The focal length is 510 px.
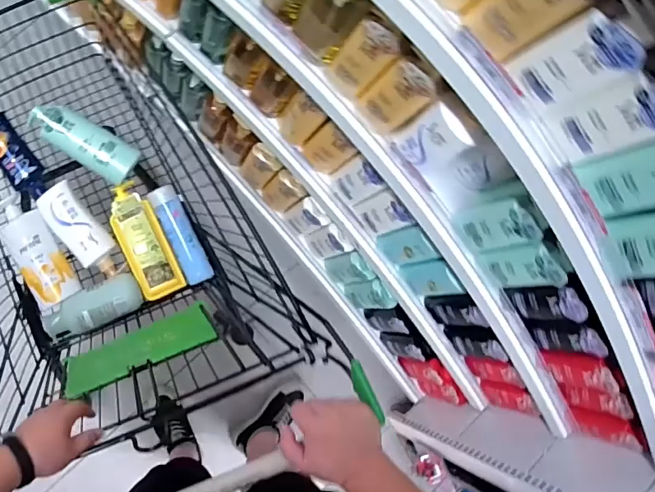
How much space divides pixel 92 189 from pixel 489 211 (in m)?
0.767

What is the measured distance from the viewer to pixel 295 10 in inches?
29.58

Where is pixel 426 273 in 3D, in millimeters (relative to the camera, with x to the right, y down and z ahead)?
(216, 52, 1079)

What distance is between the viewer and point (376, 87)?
2.491 feet

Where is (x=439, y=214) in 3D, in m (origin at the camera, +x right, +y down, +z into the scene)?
(0.196, -0.059, 0.864)

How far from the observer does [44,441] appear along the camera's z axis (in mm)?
463

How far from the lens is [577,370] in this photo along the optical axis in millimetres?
822

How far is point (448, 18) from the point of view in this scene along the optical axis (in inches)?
21.21

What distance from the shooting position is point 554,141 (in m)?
0.551

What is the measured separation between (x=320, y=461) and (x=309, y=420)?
4.9 centimetres

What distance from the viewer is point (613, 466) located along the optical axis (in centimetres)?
77.0

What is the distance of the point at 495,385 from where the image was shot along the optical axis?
45.36 inches

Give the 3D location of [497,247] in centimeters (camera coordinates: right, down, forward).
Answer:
(27.9, -0.7, 79.0)

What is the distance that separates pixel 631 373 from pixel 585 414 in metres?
0.275

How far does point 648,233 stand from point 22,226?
1.050 m

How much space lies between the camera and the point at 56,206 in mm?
900
